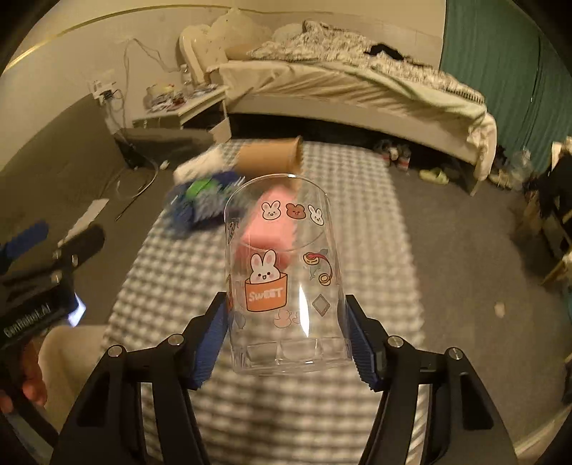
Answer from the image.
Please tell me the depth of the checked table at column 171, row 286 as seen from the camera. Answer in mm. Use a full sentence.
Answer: The range from the camera to the checked table at column 171, row 286 is 249 millimeters.
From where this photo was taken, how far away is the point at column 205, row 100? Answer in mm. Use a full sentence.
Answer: The camera is separated from the point at column 205, row 100 by 945 millimeters.
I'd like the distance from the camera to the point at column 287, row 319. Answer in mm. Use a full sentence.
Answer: The picture puts the point at column 287, row 319 at a depth of 90 millimeters.
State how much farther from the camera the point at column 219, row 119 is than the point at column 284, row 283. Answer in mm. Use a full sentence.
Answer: Measured from the camera, the point at column 219, row 119 sits behind the point at column 284, row 283 by 1110 millimeters.
